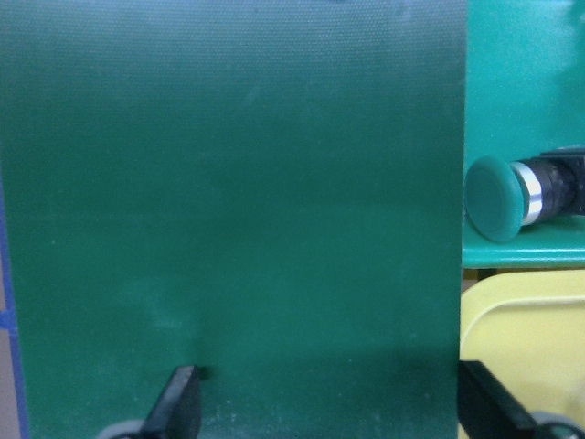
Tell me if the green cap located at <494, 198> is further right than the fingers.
Yes.
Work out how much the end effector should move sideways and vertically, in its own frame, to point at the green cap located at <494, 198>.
It's 7.5 centimetres to the right and 6.4 centimetres up.
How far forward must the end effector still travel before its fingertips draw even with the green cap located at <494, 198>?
Estimated 3.1 centimetres.
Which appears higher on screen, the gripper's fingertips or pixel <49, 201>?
In the camera image, pixel <49, 201> appears higher than the gripper's fingertips.
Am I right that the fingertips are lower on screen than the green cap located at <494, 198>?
Yes.
